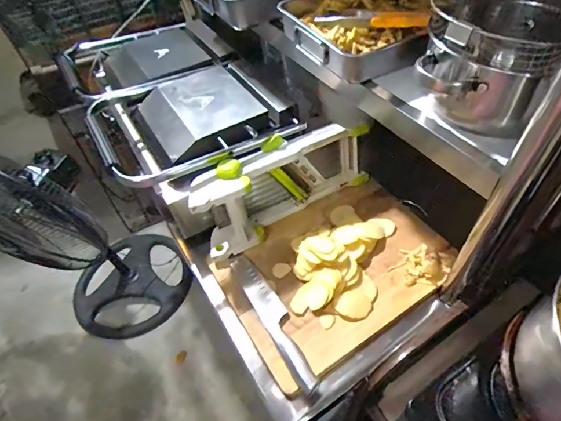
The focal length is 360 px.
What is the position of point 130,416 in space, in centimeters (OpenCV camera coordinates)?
(-50.2, 69.7, 126.4)

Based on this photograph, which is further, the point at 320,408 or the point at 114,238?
the point at 114,238

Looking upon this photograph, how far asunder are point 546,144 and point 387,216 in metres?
0.38

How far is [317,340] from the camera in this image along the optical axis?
575mm

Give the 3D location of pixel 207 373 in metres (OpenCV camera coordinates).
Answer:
(-0.258, 0.582, 1.312)

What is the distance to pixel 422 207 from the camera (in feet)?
2.34

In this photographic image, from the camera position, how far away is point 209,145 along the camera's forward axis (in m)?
0.67

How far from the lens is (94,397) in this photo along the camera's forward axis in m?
1.35

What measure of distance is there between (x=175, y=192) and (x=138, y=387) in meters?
0.98

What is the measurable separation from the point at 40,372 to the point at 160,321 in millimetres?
451

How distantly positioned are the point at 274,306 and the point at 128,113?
0.53 m

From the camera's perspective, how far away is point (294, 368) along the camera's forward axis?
21.61 inches

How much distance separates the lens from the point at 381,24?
58.0 cm

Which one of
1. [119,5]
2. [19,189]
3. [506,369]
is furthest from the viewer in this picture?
[19,189]

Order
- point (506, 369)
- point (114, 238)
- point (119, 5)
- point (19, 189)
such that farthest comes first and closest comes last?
point (114, 238)
point (19, 189)
point (119, 5)
point (506, 369)

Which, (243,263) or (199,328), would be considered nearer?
(243,263)

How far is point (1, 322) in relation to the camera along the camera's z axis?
173.1 cm

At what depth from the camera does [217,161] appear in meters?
0.65

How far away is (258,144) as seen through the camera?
0.67 m

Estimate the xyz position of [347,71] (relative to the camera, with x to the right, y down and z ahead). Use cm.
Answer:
(10.3, -21.1, 54.4)

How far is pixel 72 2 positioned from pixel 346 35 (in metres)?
0.64

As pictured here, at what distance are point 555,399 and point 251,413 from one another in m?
1.03

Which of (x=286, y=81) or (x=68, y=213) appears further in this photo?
(x=68, y=213)
